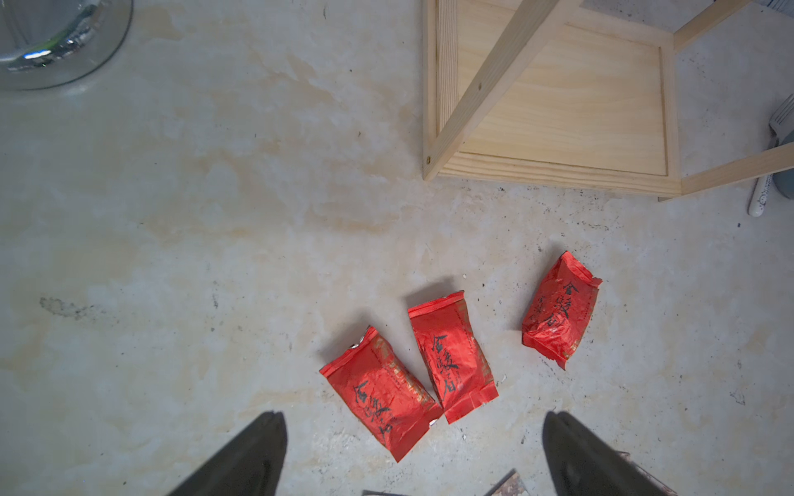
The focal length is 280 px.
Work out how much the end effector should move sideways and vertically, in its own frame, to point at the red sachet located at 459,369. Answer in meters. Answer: The sideways and vertical offset from the gripper's axis to the red sachet located at 459,369 is 0.046 meters to the right and 0.100 meters down.
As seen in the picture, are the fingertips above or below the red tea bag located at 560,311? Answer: In the picture, the fingertips are below the red tea bag located at 560,311.
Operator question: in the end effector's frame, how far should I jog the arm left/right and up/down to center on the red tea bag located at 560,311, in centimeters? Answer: Move the gripper 14.4 centimeters to the right and 6.6 centimeters down.
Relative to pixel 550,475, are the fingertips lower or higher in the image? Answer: In the image, the fingertips appear higher than pixel 550,475.
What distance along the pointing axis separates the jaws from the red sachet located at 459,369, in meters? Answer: About 0.116 meters.
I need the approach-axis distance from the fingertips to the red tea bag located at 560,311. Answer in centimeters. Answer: Roughly 15.0 centimeters.
